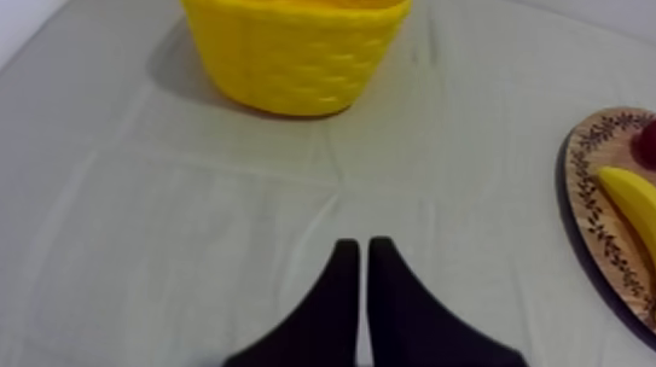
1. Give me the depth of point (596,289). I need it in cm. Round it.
About 32 centimeters.
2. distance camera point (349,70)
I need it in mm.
I'd say 380 millimeters.
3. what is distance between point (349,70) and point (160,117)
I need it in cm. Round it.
~18 centimeters
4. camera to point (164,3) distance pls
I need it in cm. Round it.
Point (164,3) sits about 55 centimeters away.
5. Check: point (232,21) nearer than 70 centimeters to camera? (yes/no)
yes
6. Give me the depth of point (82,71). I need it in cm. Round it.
It's roughly 46 centimeters from the lens.
